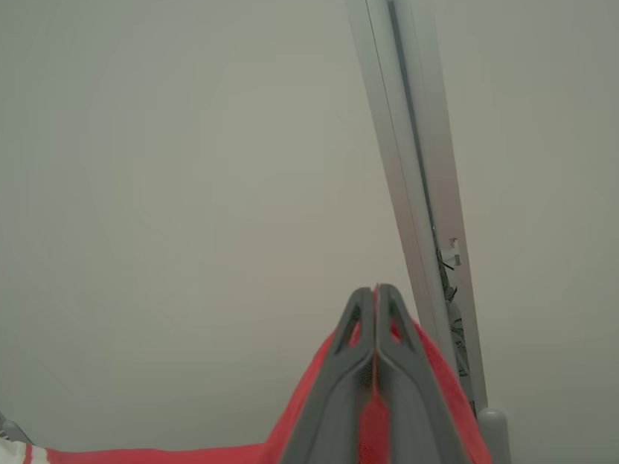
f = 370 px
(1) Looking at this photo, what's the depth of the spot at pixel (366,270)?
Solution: 13.7 inches
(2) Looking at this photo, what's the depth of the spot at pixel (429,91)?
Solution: 11.0 inches
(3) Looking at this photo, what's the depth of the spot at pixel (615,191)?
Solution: 10.9 inches
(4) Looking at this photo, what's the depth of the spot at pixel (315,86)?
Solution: 12.1 inches
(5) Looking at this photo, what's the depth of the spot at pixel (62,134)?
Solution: 16.6 inches
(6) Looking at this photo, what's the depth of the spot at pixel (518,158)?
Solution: 11.5 inches
